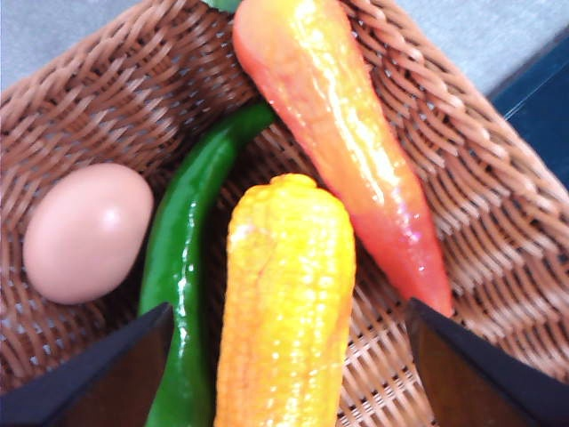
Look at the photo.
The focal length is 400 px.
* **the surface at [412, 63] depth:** 5.7 inches.
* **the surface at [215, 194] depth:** 6.8 inches.
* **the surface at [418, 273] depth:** 6.3 inches.
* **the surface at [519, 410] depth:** 2.8 inches.
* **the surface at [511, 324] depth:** 6.2 inches.
